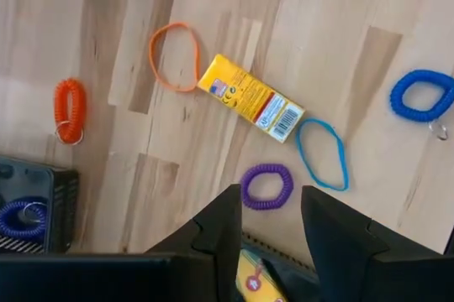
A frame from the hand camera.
**Question:** Looking at this photo, which direction (right or left) should the gripper shift to avoid the orange coil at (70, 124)?
**Answer:** right

**Question:** If the robot picked up the black basket at (10, 179) and carried it over to the yellow packet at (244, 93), would it move up or down in the image?
**Answer:** up

**Question:** Are the fingertips left or right of the yellow packet from this viewpoint?
**Answer:** right

**Question:** Should the black basket at (10, 179) be moved right in order to line up with the stationary gripper? (Y/N)
**Answer:** Y

**Question:** To reach the black basket at (10, 179) in this image, which way should the orange coil go vertically?
**Answer:** down

**Question:** After the gripper moves 7 centimeters in its pointing direction, are the fingertips beyond the point level with the black basket at (10, 179)? (Y/N)
**Answer:** N

